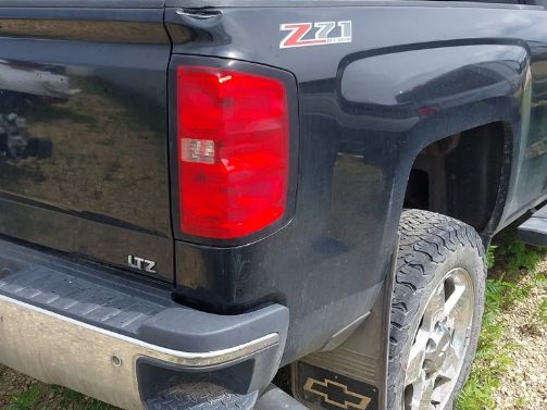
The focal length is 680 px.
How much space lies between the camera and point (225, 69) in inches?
62.4

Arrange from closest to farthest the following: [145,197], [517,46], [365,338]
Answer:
[145,197] → [365,338] → [517,46]

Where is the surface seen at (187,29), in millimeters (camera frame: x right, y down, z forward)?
(-206, -420, 1591)

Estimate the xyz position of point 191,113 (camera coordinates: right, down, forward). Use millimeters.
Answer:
(-198, -221, 1620)

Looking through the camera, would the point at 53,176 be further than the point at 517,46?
No

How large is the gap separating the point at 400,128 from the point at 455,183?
42.1 inches

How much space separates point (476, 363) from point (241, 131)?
6.84ft

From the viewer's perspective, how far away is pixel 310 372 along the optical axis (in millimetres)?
2373

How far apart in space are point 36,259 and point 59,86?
1.83 feet

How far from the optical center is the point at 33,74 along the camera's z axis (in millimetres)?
1879

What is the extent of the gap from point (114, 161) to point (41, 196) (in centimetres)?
35

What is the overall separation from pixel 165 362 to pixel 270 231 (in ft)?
1.35

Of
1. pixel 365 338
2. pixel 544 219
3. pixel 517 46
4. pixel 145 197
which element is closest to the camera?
pixel 145 197

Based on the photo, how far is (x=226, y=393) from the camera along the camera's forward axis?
173 centimetres

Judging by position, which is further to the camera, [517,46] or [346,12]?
[517,46]

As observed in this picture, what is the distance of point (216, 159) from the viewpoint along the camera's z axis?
163cm

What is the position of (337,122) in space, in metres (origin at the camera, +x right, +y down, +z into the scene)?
(0.17, -0.23, 1.85)

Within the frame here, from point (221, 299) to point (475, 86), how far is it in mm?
1330

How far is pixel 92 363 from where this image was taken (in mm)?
1741

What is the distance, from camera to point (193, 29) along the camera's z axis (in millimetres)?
1587

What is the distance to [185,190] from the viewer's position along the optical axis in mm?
1683

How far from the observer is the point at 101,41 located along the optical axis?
1.75 meters
